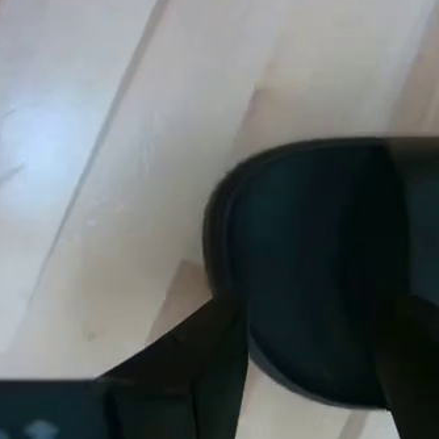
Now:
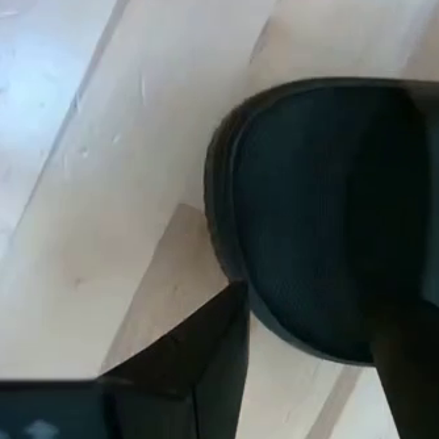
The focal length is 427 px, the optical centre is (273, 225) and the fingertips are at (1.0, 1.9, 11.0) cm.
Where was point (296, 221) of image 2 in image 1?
[288, 273]
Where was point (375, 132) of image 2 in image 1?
[359, 186]
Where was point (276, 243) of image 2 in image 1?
[271, 295]
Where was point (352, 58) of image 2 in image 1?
[339, 117]
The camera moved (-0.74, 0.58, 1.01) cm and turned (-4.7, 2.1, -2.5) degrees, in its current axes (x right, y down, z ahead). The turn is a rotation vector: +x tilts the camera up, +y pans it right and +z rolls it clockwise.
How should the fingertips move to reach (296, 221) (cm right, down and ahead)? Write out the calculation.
In image 1: (288, 273)
Lens distortion: small
Without the rotation = (288, 273) rotated by (4.7, -2.1, 2.5) degrees = (271, 238)
Shift in x = 271 − 296 = -25 px
Pixels from centre = 271 − 273 = -2 px
Depth = (focal length × move right − pixels from centre × move ahead) ÷ shift = (427 × (-0.74) − (-2) × 1.01) ÷ (-25) = (-315.98 − (-2.02)) ÷ (-25) = -313.96 ÷ (-25) = 12.6 cm
Right of the camera = (x − centre x) × depth ÷ focal length = (296 − 273) × 12.6 ÷ 427 = 0.7 cm
Down from the camera = (y − centre y) × depth ÷ focal length = (221 − 225) × 12.6 ÷ 427 = -0.1 cm
From the fingertips = (right, down, depth) − fingertips = (0.7, -0.1, 12.6) − (1.0, 1.9, 11.0) = (-0.3, -2.0, 1.6) cm
Between the fingers? no
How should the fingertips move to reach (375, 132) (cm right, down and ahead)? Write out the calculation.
In image 1: (359, 186)
Lens distortion: small
Without the rotation = (359, 186) rotated by (4.7, -2.1, 2.5) degrees = (346, 154)
Shift in x = 346 − 375 = -29 px
Pixels from centre = 346 − 273 = 73 px
Depth = (focal length × move right − pixels from centre × move ahead) ÷ shift = (427 × (-0.74) − 73 × 1.01) ÷ (-29) = (-315.98 − 73.73) ÷ (-29) = -389.71 ÷ (-29) = 13.4 cm
Right of the camera = (x − centre x) × depth ÷ focal length = (375 − 273) × 13.4 ÷ 427 = 3.2 cm
Down from the camera = (y − centre y) × depth ÷ focal length = (132 − 225) × 13.4 ÷ 427 = -2.9 cm
From the fingertips = (right, down, depth) − fingertips = (3.2, -2.9, 13.4) − (1.0, 1.9, 11.0) = (2.2, -4.8, 2.4) cm
Between the fingers? no
